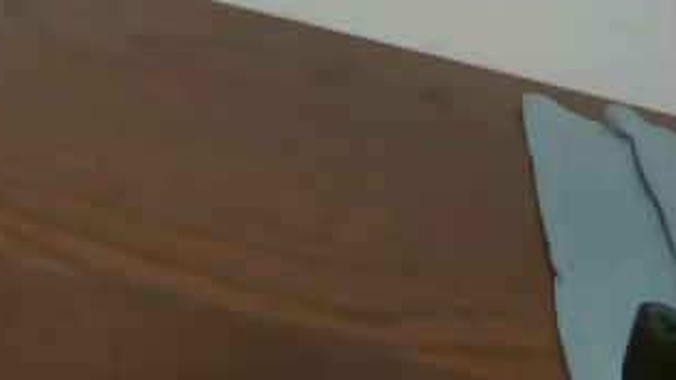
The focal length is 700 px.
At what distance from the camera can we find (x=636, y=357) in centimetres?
9.8

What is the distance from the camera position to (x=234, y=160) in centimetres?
42.1

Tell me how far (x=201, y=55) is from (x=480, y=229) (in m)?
0.24

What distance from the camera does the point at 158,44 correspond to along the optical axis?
509 millimetres

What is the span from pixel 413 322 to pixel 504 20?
0.34 metres

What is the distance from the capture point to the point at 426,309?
365mm

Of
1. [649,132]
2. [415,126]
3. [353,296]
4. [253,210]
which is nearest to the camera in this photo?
[353,296]

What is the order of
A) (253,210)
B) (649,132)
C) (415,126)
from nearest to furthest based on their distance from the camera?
(253,210) → (415,126) → (649,132)

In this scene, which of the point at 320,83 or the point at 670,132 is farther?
the point at 670,132

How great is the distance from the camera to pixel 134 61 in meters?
0.48

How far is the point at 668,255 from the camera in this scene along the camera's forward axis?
459mm

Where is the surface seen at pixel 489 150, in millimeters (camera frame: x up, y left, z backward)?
(30, -106, -512)

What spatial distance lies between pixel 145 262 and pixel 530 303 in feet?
0.67

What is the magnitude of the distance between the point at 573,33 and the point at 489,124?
0.14 m

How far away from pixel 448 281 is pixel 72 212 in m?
0.20

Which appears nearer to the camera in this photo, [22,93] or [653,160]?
[22,93]

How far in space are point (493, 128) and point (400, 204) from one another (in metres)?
0.15

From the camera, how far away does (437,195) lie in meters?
0.45

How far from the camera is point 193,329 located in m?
0.32

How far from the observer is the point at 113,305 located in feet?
1.02

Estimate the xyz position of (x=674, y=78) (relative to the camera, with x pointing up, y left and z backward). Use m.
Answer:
(0.099, -0.293, -0.632)

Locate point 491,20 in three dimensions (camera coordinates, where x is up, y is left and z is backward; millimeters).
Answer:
(146, -131, -603)

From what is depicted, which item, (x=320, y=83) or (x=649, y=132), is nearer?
(x=320, y=83)
